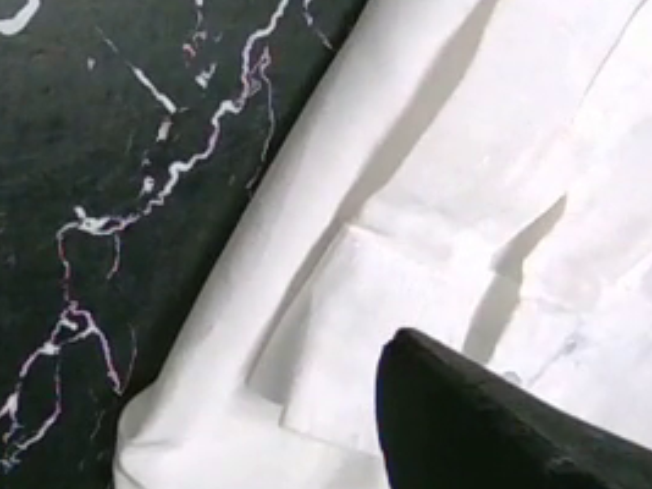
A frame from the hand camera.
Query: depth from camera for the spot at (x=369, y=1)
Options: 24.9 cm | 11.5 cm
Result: 24.9 cm
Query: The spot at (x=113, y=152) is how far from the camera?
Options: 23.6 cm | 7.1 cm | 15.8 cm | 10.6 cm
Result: 23.6 cm
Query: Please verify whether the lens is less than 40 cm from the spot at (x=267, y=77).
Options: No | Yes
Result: Yes
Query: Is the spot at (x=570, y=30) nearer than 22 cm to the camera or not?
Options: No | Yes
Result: No
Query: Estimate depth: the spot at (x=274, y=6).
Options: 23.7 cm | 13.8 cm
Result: 23.7 cm
